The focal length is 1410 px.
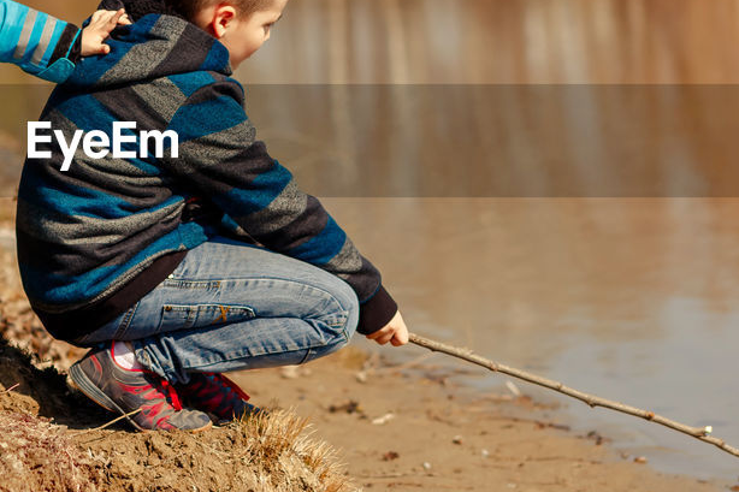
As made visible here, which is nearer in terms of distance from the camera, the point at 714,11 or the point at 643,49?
the point at 643,49

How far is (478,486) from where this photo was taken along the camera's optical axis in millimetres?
4708

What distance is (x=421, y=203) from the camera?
8.20 metres

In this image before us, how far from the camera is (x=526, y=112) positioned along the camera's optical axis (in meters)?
10.7

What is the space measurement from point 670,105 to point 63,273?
8.10 meters

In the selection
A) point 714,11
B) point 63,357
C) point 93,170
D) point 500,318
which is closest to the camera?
point 93,170

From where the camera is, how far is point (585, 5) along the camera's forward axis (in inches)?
650

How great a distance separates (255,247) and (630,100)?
309 inches

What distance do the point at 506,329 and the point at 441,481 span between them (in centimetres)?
159

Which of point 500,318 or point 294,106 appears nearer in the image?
point 500,318

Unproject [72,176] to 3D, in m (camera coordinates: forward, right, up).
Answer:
(3.53, -0.75, 0.18)

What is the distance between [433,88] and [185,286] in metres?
8.21

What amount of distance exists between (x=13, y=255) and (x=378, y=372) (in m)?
1.75

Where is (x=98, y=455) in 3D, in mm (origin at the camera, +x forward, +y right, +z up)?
(3646, -703, -544)

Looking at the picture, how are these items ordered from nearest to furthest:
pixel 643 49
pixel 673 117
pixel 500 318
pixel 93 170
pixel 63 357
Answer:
pixel 93 170 → pixel 63 357 → pixel 500 318 → pixel 673 117 → pixel 643 49

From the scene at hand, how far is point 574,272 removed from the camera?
7.04 m

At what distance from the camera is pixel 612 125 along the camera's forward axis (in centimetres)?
1027

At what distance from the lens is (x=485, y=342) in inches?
239

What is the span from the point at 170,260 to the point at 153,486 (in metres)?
0.59

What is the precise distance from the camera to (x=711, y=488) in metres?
4.82

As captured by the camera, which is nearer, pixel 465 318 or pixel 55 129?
pixel 55 129

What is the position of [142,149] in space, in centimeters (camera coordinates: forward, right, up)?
(352, -57, 24)

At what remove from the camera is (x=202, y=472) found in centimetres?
374
